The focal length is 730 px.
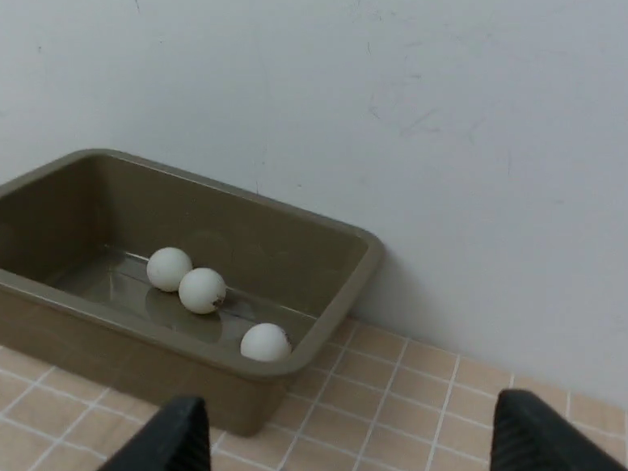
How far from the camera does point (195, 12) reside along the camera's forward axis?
61.3 cm

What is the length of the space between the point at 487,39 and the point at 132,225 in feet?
1.200

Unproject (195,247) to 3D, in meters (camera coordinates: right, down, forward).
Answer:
(-0.110, 0.011, 0.685)

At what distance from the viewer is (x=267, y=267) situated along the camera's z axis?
666 mm

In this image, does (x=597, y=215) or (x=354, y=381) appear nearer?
(x=597, y=215)

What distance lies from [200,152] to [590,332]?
1.229 ft

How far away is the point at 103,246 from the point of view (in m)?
0.714

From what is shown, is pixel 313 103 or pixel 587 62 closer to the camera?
pixel 587 62

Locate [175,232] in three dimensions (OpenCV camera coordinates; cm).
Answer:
(-12.9, -0.3, 68.6)

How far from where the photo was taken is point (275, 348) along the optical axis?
0.555 m

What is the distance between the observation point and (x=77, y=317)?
18.98 inches

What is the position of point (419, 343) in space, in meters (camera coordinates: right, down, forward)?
(0.096, 0.098, 0.660)

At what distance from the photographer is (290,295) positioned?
2.192 ft

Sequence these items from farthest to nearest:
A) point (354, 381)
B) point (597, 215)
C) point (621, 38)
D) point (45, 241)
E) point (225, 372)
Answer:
point (45, 241) > point (354, 381) > point (597, 215) > point (621, 38) > point (225, 372)

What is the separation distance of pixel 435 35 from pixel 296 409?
0.301 metres

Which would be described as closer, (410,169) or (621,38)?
(621,38)

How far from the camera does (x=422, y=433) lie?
0.555 m

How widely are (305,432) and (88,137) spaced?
1.190 feet

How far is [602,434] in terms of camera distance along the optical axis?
0.586m

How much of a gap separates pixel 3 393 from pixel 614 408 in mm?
488

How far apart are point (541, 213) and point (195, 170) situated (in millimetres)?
312

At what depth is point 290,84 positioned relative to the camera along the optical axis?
609 mm

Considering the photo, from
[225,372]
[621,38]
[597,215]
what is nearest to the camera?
[225,372]
